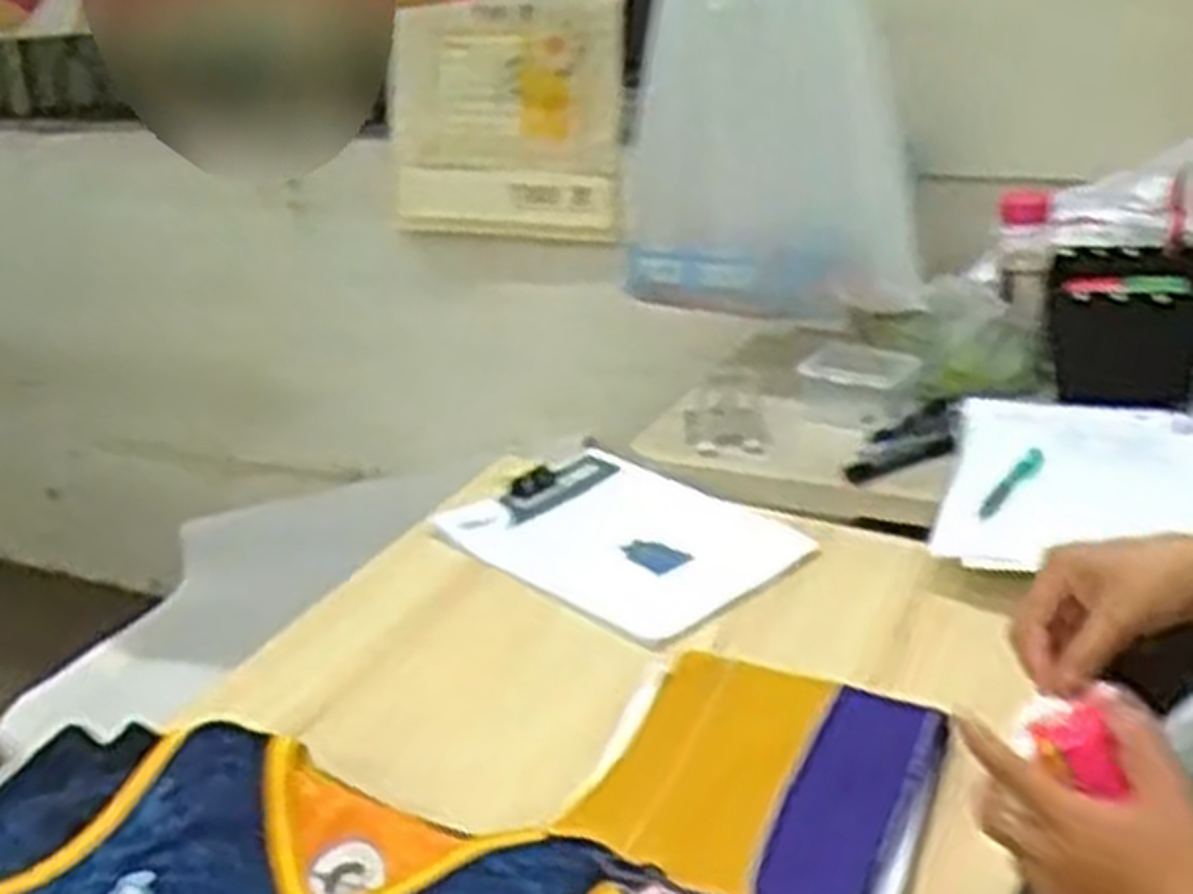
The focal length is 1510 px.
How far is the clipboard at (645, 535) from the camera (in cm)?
138.2
